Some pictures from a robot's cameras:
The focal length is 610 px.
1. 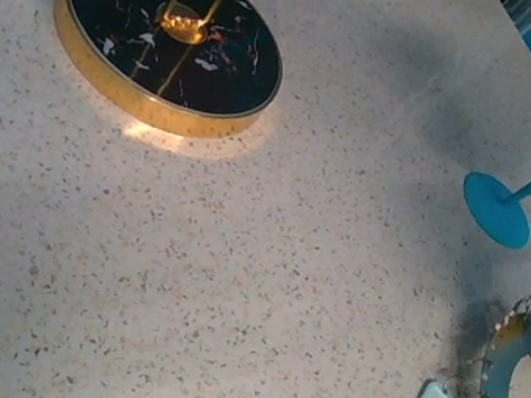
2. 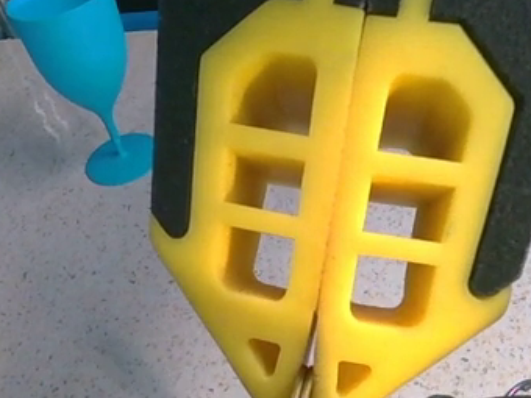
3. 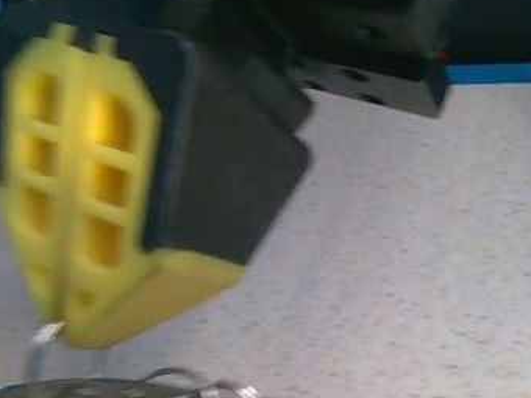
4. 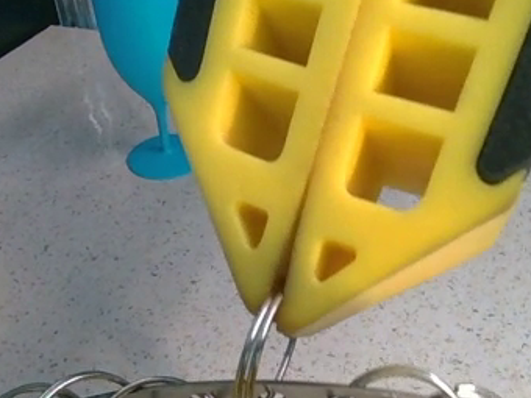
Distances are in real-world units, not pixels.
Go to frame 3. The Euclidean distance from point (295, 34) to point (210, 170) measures 4.0 centimeters.
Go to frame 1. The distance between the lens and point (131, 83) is 35.0 centimeters.
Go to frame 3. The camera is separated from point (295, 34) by 13.2 centimeters.
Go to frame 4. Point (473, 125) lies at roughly 7.3 centimeters from the camera.
